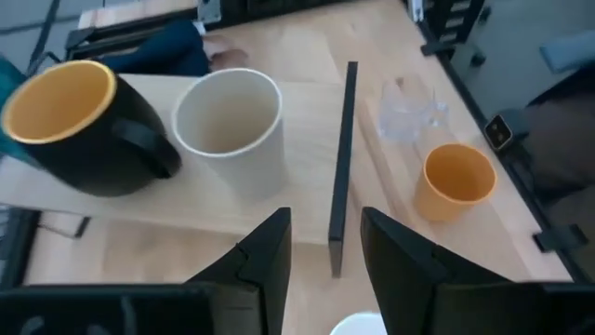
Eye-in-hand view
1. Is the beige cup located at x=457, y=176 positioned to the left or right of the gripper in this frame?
right
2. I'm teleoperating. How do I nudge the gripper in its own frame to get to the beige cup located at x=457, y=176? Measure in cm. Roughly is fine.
right: 19, then down: 8, then forward: 27
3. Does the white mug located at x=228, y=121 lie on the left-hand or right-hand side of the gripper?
left
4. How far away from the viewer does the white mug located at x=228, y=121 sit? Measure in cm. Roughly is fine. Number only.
26
